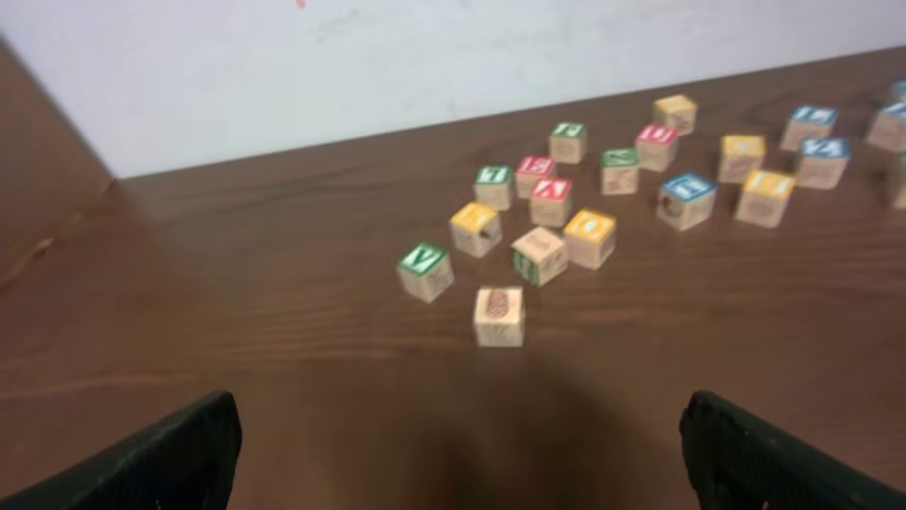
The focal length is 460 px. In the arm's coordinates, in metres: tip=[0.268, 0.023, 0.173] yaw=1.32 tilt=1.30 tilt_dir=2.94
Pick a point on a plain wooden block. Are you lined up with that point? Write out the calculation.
Plain wooden block: pixel (499, 315)
Where the gripper would land if it went straight down: below the image
Error right in the image ≈ 0.004 m
Error up in the image ≈ 0.153 m
Image right, in the arm's axes = (cos(yaw), sin(yaw)) = (cos(1.32), sin(1.32)) = (0.248, 0.969)
Image up, in the arm's axes = (-sin(yaw), cos(yaw)) = (-0.969, 0.248)
Move = error right × image right + error up × image up = 0.004 × (0.248, 0.969) + 0.153 × (-0.969, 0.248) = (-0.147, 0.042) m
Goal = tip + move = (0.268, 0.023) + (-0.147, 0.042) = (0.121, 0.065) m
Length of the move = √((-0.147)² + 0.042²) = 0.153 m
Lined up (within 0.02 m)? 0.153 ≥ 0.02, so no
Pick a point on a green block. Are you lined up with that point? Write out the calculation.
Green block: pixel (423, 269)
Where the gripper would land if it went straight down: below the image
Error right in the image ≈ -0.050 m
Error up in the image ≈ 0.205 m
Image right, in the arm's axes = (cos(yaw), sin(yaw)) = (cos(1.32), sin(1.32)) = (0.248, 0.969)
Image up, in the arm's axes = (-sin(yaw), cos(yaw)) = (-0.969, 0.248)
Move = error right × image right + error up × image up = -0.050 × (0.248, 0.969) + 0.205 × (-0.969, 0.248) = (-0.211, 0.002) m
Goal = tip + move = (0.268, 0.023) + (-0.211, 0.002) = (0.057, 0.025) m
Length of the move = √((-0.211)² + 0.002²) = 0.211 m
Lined up (within 0.02 m)? 0.211 ≥ 0.02, so no
